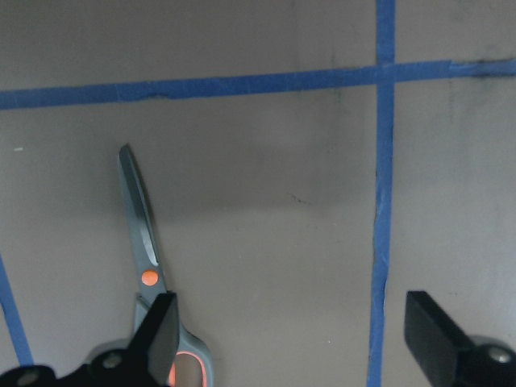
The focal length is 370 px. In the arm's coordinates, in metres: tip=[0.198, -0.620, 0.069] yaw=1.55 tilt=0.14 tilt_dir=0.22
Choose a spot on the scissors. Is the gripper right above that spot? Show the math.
Scissors: at (151, 281)
Spot straight below the gripper: (275, 257)
Error right in the picture: about -0.077 m
Error up in the picture: about -0.012 m
Picture right, in the arm's axes = (cos(yaw), sin(yaw)) = (cos(1.55), sin(1.55)) = (0.021, 1.000)
Picture up, in the arm's axes = (-sin(yaw), cos(yaw)) = (-1.000, 0.021)
Move = error right * picture right + error up * picture up = -0.077 * (0.021, 1.000) + (-0.012) * (-1.000, 0.021) = (0.010, -0.077) m
New position = tip + move = (0.198, -0.620) + (0.010, -0.077) = (0.208, -0.697) m
Distance to move = sqrt(0.010^2 + (-0.077)^2) = 0.078 m
Lined up (within 0.02 m)? 0.078 >= 0.02, so no
